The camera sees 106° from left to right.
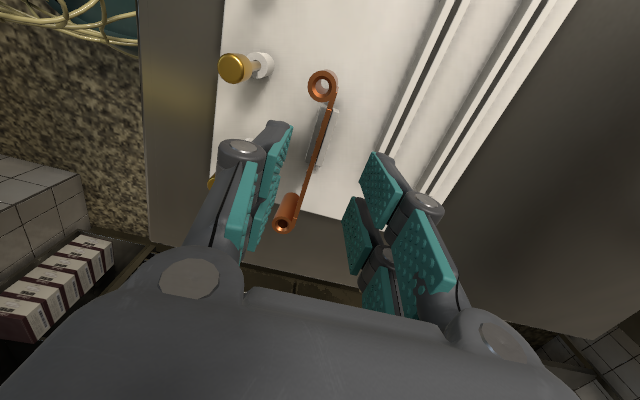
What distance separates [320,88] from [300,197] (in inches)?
2.65

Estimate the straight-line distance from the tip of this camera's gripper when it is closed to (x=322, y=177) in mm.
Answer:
116

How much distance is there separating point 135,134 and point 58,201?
1.610 feet

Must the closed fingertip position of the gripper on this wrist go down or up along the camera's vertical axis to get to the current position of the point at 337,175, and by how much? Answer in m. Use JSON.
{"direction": "up", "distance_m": 0.020}

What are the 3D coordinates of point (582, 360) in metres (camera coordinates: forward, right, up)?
(1.647, 1.771, -1.083)

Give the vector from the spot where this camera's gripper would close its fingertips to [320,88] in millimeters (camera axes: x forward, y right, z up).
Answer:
(16, 1, 63)

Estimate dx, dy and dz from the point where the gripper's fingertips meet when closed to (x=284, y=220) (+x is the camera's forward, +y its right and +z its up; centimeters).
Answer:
(5.2, -2.6, -1.9)

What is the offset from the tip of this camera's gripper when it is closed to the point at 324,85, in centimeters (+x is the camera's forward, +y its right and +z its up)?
(7.2, 0.4, 9.1)

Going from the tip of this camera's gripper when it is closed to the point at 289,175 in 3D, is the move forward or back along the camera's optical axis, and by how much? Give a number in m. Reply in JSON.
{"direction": "forward", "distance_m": 0.114}

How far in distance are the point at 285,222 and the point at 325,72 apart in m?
0.103

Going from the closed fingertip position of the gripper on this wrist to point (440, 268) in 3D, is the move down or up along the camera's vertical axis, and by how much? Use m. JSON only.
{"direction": "down", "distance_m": 0.021}

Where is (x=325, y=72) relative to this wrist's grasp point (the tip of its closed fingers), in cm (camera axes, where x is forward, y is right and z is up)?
(-0.7, 0.3, 6.0)

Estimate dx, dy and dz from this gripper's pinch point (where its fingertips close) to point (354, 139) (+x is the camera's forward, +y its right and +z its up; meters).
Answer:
(0.095, 0.032, 0.052)

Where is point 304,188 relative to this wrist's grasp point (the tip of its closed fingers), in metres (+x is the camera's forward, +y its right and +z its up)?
(0.025, -0.010, 0.003)

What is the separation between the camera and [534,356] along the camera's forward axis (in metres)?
0.045

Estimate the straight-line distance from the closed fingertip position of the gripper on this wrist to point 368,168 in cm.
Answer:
3.0

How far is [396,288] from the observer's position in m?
0.100

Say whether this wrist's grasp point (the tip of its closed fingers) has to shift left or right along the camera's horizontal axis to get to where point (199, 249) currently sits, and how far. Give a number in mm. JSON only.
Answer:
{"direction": "left", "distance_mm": 21}

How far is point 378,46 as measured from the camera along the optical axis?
7.38 inches

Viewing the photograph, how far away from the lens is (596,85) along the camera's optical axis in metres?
0.209
